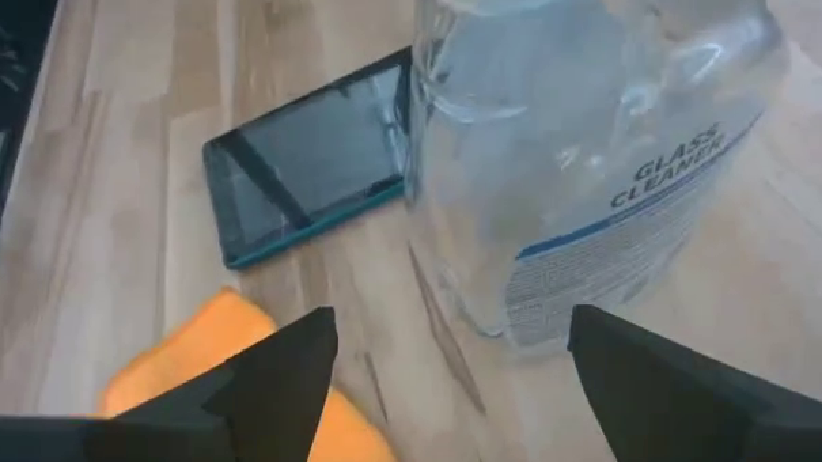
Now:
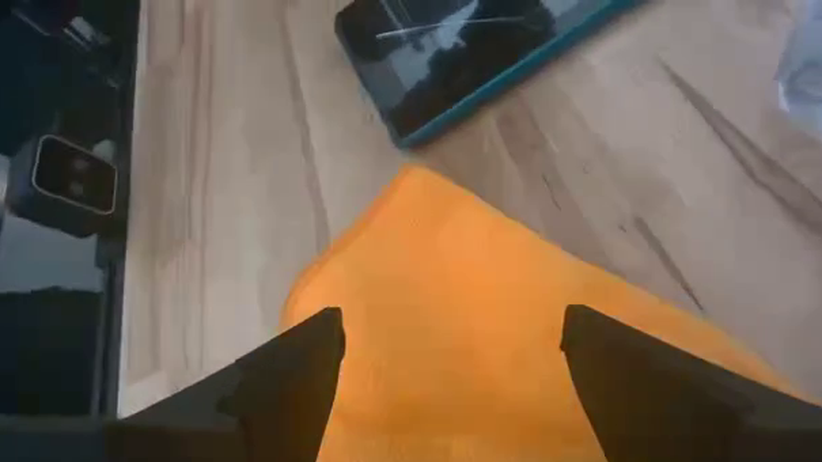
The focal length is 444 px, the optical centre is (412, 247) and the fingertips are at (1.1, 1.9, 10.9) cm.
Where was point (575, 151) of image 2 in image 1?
[343, 297]
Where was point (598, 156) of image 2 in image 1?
[356, 304]
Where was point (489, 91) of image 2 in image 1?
[299, 238]
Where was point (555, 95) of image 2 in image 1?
[341, 251]
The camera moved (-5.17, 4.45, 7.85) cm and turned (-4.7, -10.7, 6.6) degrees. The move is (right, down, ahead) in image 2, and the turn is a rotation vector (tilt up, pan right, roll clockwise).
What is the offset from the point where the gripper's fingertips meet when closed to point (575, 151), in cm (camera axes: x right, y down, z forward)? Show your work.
In image 1: (343, 297)
Lens distortion: small
Corrected for the turn = (343, 297) rotated by (4.7, 10.7, -6.6) degrees = (431, 263)
Parallax in x = 431 - 575 = -144 px
Pixels from centre = 431 - 412 = 19 px
Depth = (focal length * move right - pixels from centre * move ahead) / parallax = (444 * (-5.17) - 19 * 7.85) / (-144) = (-2295.48 - 149.15) / (-144) = -2444.63 / (-144) = 17.0 cm
Right of the camera = (x - centre x) * depth / focal length = (575 - 412) * 17.0 / 444 = 6.2 cm
Down from the camera = (y - centre y) * depth / focal length = (151 - 247) * 17.0 / 444 = -3.7 cm
Offset = (right, down, depth) - fingertips = (6.2, -3.7, 17.0) - (1.1, 1.9, 10.9) = (5.1, -5.6, 6.1) cm
Would closing now pinch that exact spot? no
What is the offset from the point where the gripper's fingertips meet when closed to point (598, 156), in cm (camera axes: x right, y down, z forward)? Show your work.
In image 1: (356, 304)
Lens distortion: small
Corrected for the turn = (356, 304) rotated by (4.7, 10.7, -6.6) degrees = (444, 268)
Parallax in x = 444 - 598 = -154 px
Pixels from centre = 444 - 412 = 32 px
Depth = (focal length * move right - pixels from centre * move ahead) / parallax = (444 * (-5.17) - 32 * 7.85) / (-154) = (-2295.48 - 251.2) / (-154) = -2546.68 / (-154) = 16.5 cm
Right of the camera = (x - centre x) * depth / focal length = (598 - 412) * 16.5 / 444 = 6.9 cm
Down from the camera = (y - centre y) * depth / focal length = (156 - 247) * 16.5 / 444 = -3.4 cm
Offset = (right, down, depth) - fingertips = (6.9, -3.4, 16.5) - (1.1, 1.9, 10.9) = (5.8, -5.3, 5.6) cm
Would closing now pinch that exact spot? no
